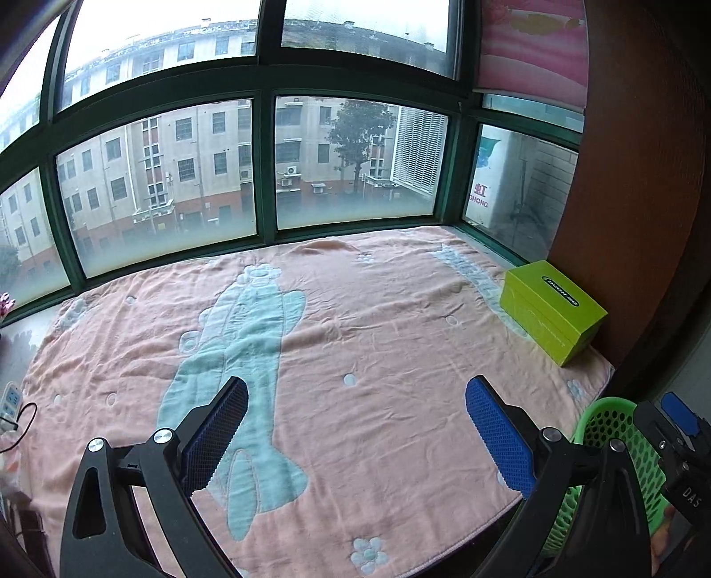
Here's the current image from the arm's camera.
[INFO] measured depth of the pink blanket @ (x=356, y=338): 448 mm
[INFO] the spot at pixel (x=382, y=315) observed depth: 495 mm
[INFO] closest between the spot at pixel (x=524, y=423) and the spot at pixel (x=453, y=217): the spot at pixel (x=524, y=423)
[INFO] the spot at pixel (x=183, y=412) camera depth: 302 mm
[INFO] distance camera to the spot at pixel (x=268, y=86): 457 mm
